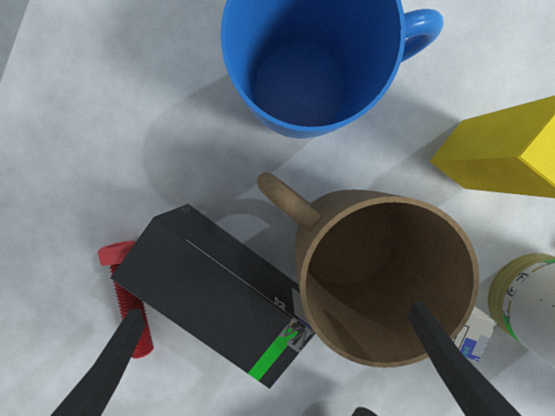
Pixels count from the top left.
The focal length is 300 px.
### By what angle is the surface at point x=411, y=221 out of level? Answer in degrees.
88°

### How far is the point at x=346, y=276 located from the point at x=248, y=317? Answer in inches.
3.3 in

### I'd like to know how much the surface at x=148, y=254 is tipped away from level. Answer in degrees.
0°

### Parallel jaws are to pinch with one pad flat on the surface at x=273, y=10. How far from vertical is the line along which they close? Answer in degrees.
86°

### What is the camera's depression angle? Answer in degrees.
83°

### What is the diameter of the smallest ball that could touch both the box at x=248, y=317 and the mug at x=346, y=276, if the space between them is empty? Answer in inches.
0.4 in

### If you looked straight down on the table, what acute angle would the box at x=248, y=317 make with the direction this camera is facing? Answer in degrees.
55°

